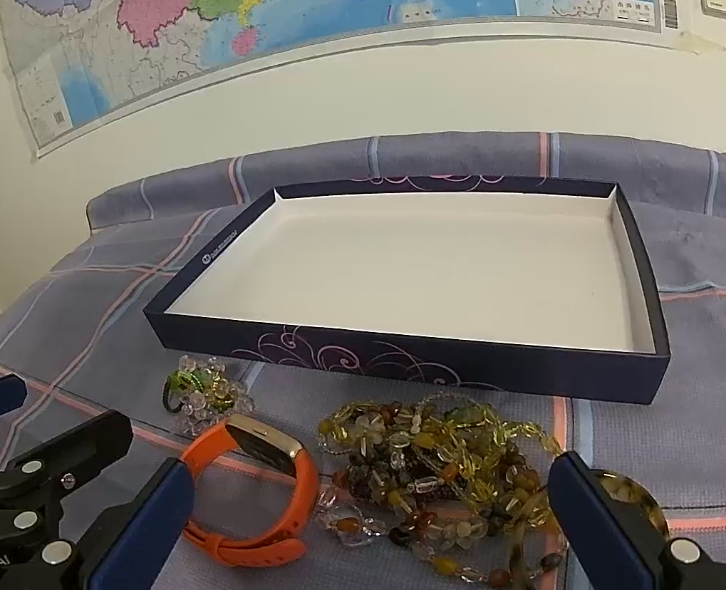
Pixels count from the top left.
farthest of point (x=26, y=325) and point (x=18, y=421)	point (x=26, y=325)
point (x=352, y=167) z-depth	43.4 cm
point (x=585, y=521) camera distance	8.0 cm
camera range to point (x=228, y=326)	23.6 cm
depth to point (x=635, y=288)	21.9 cm
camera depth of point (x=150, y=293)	34.6 cm
